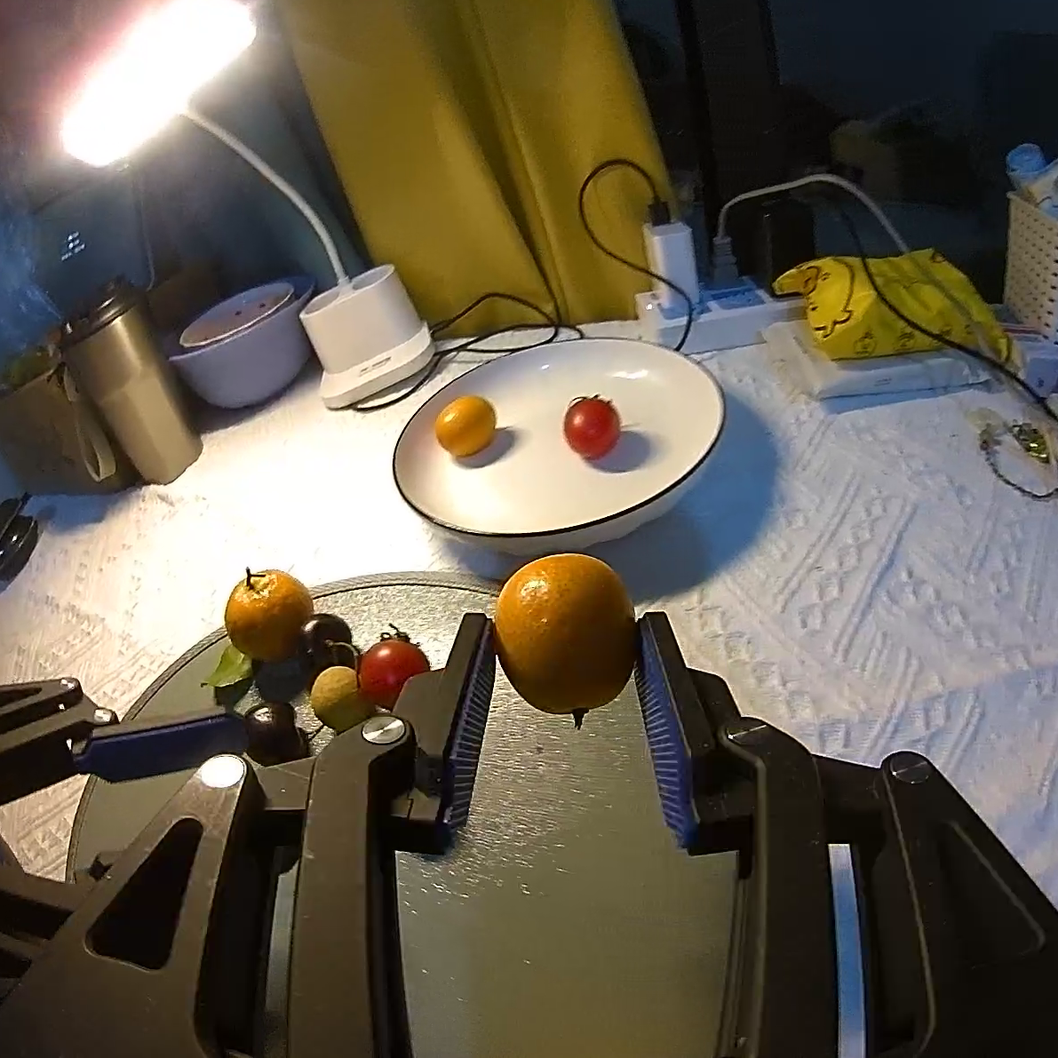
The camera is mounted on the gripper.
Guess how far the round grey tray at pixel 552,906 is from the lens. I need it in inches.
Roughly 5.1 inches from the viewpoint.
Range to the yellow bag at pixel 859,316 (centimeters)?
The depth is 27.1 centimeters.
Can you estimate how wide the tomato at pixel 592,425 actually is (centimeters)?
Best guess: 3.0 centimeters.
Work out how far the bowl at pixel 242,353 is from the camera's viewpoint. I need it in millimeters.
390 millimeters.
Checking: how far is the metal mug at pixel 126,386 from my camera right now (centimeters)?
It's 31.6 centimeters away.
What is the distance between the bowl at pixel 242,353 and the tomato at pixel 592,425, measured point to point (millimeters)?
Looks like 313 millimeters.
